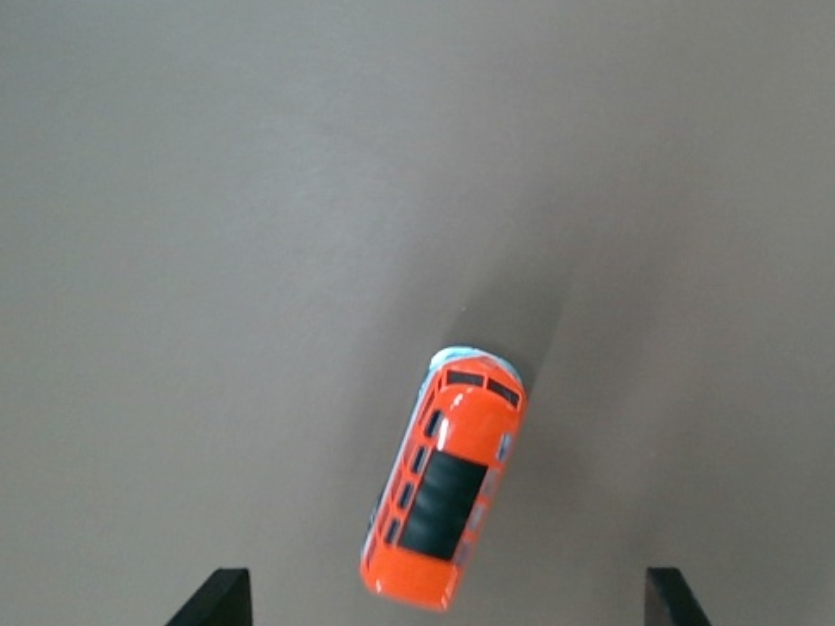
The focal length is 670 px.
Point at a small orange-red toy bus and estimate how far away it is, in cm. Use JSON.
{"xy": [470, 411], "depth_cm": 30.6}
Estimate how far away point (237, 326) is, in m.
0.34
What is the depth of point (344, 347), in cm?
34.3
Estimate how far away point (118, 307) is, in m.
0.33
